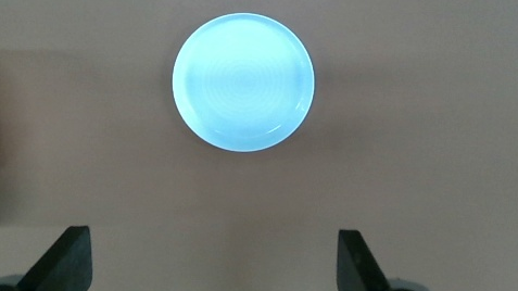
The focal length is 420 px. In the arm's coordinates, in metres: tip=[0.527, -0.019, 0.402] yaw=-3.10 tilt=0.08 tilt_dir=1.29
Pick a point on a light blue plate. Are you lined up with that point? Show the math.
Light blue plate: pixel (244, 85)
Spot straight below the gripper: (241, 74)
Gap right in the picture ≈ 0.003 m
Gap up in the picture ≈ -0.014 m
Picture right, in the arm's axes = (cos(yaw), sin(yaw)) = (cos(-3.10), sin(-3.10)) = (-0.999, -0.042)
Picture up, in the arm's axes = (-sin(yaw), cos(yaw)) = (0.042, -0.999)
Move = gap right × picture right + gap up × picture up = 0.003 × (-0.999, -0.042) + (-0.014) × (0.042, -0.999) = (-0.004, 0.014) m
Target = tip + move = (0.527, -0.019) + (-0.004, 0.014) = (0.523, -0.005) m
Length of the move = √((-0.004)² + 0.014²) = 0.015 m
Lined up (within 0.02 m)? 0.015 < 0.02, so yes
